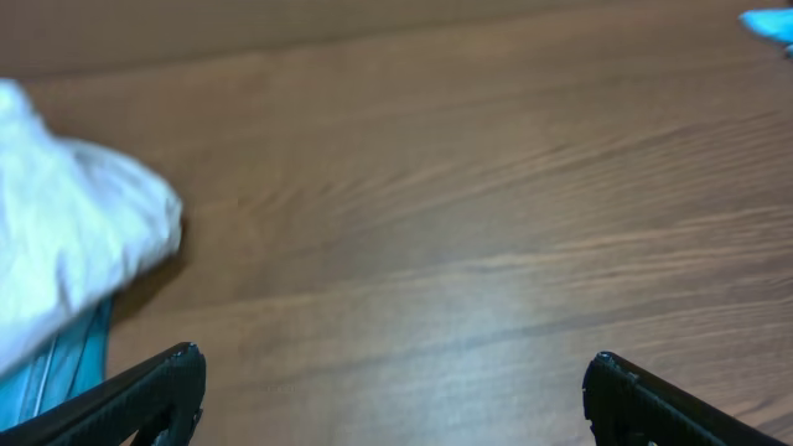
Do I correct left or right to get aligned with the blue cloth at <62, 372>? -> left
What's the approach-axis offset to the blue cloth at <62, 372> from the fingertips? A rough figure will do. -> around 0.16 meters
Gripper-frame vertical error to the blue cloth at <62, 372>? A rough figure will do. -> down: 0.18 meters
